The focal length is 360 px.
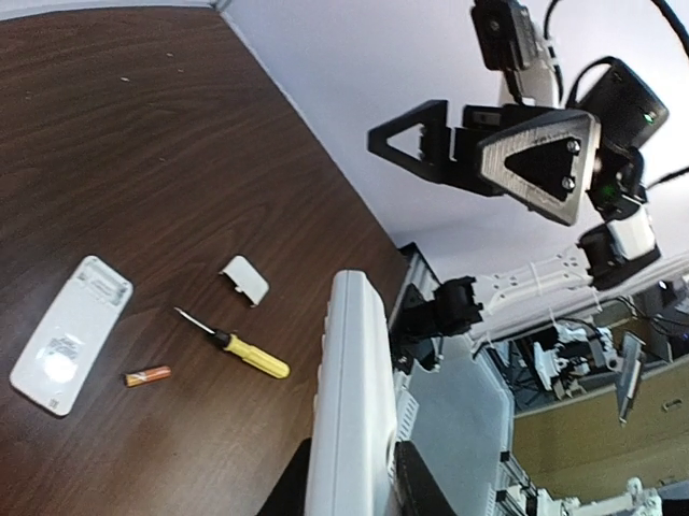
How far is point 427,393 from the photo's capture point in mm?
623

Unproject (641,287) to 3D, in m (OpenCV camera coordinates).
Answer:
(0.638, 0.042, 0.633)

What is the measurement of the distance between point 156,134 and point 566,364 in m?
1.471

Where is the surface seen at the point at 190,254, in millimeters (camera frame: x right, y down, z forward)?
(-180, -16, 369)

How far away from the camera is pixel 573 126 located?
0.160 metres

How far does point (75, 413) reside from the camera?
21.7 cm

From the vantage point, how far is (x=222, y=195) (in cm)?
43.6

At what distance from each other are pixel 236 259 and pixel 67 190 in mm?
207

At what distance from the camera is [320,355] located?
0.464 meters

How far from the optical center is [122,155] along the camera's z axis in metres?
0.336

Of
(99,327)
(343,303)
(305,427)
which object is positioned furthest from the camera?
(305,427)

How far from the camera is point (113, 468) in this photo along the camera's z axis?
22.1 centimetres

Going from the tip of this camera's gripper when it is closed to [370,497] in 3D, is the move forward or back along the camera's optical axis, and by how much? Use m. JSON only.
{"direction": "back", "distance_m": 0.031}

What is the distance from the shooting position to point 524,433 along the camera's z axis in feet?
8.366

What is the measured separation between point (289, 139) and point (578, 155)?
52.6cm

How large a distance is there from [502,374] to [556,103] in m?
0.928

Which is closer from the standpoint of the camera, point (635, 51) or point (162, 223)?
point (162, 223)

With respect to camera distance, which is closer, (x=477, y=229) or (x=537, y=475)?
(x=477, y=229)

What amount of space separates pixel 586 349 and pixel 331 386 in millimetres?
1456

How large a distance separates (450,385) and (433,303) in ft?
0.676

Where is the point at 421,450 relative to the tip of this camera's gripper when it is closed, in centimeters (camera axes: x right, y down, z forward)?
(10.9, 24.7, 44.6)

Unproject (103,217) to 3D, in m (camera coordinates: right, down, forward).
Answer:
(-0.249, -0.051, 0.299)

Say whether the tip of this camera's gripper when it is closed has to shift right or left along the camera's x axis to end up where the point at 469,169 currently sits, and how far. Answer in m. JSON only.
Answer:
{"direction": "right", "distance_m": 0.085}

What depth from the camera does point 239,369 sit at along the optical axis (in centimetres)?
36.2

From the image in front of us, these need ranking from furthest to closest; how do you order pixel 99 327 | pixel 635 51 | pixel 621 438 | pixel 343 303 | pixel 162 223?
pixel 621 438 → pixel 635 51 → pixel 162 223 → pixel 99 327 → pixel 343 303

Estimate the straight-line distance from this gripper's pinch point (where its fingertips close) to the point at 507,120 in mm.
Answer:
217

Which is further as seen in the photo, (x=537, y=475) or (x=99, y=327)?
(x=537, y=475)
